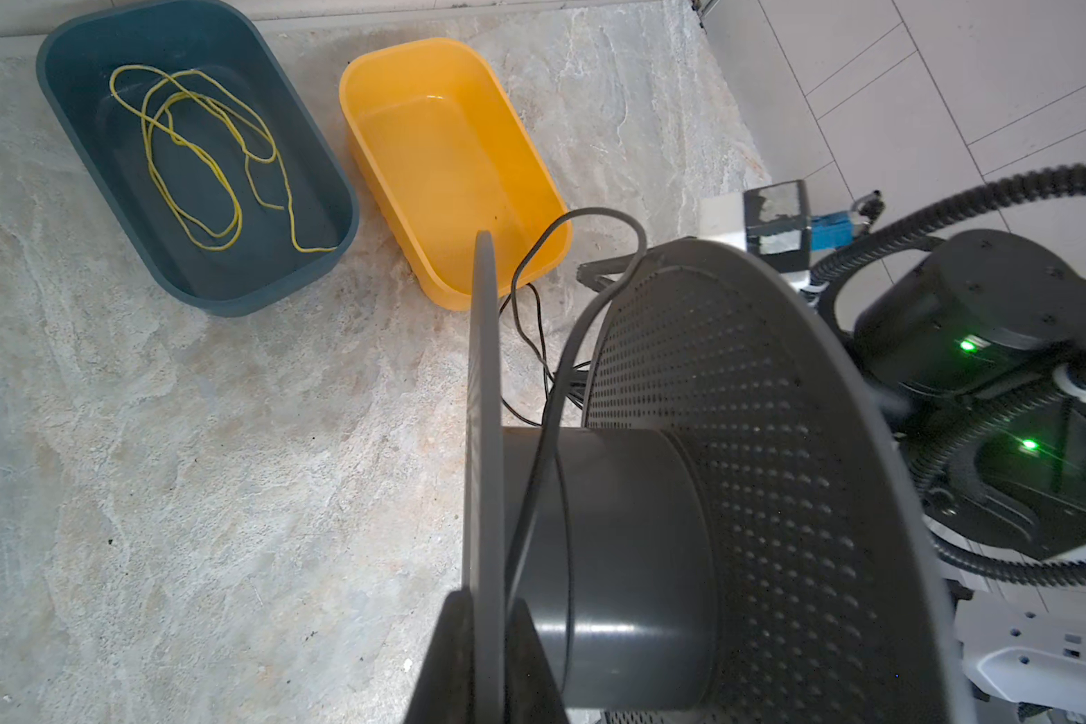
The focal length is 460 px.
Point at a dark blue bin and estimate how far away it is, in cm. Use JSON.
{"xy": [176, 32], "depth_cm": 39.7}
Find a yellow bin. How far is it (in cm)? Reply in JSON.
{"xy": [449, 161], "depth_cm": 50.5}
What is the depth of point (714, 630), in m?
0.110
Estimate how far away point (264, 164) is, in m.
0.436
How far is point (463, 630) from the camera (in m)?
0.078
